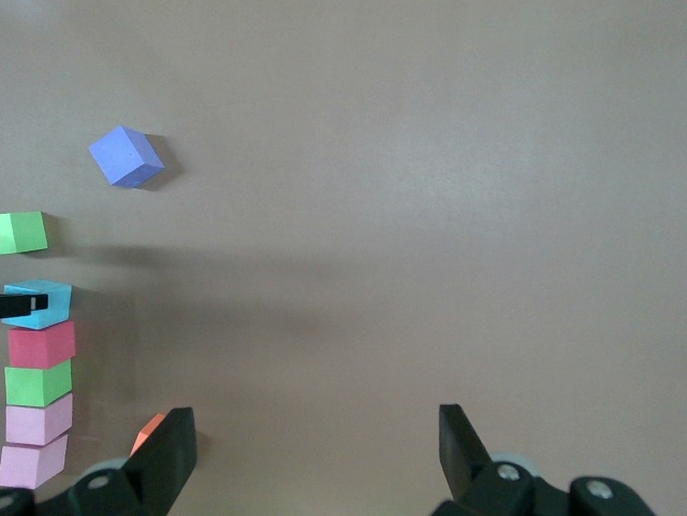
Please report the distance between the lens and the loose green cube at [22, 232]. Roughly is fine. Answer: I'd estimate 61 centimeters.
Say the depth of point [259, 283]. Roughly is fine. Answer: Point [259, 283] sits about 65 centimeters away.
Determine whether point [602, 97] is positioned at a distance of less than 100 centimeters from the camera. (yes/no) Answer: yes
Measure point [116, 275] to the loose green cube at [22, 232], straight line. Roughly is fine. Answer: Straight line: 14 centimeters.
